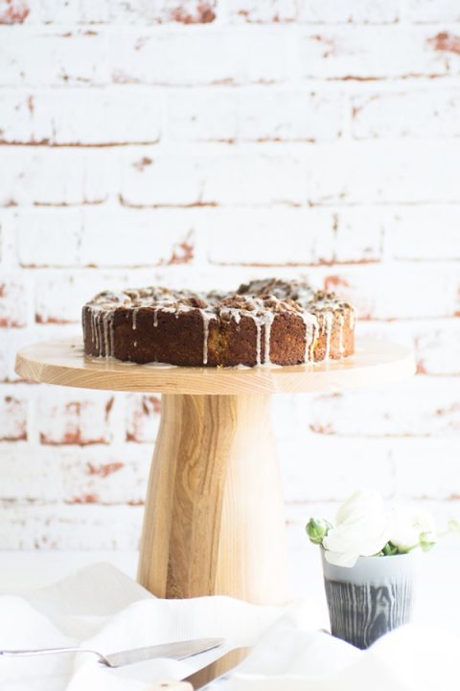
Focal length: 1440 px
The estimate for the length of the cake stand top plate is 32.4 cm.
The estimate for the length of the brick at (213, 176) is 19.7 cm.
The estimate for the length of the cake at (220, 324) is 23.1 cm.
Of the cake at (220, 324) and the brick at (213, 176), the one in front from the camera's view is the cake.
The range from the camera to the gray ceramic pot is 111.7 cm.
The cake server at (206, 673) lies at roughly 112.8 cm from the camera.
